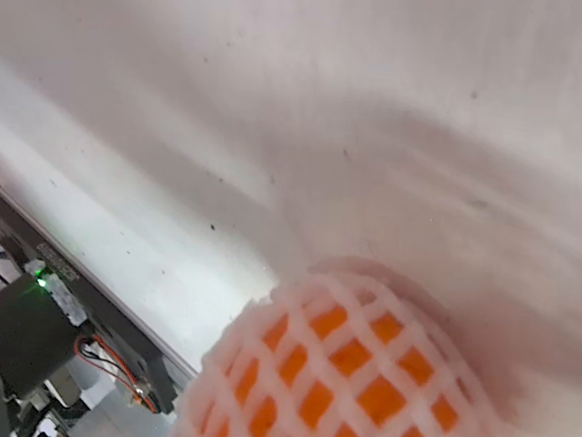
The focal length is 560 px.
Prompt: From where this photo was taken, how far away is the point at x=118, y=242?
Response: about 26.6 centimeters

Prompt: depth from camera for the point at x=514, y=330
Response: about 10.2 centimeters

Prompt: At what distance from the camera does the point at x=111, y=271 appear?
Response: about 30.9 centimeters

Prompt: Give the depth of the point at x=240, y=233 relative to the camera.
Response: about 16.2 centimeters

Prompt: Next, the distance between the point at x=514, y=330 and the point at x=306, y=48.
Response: about 6.1 centimeters

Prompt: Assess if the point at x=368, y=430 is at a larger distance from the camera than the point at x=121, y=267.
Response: no

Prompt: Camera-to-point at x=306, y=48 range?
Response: about 9.9 centimeters

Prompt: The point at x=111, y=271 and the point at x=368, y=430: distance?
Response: about 24.4 centimeters

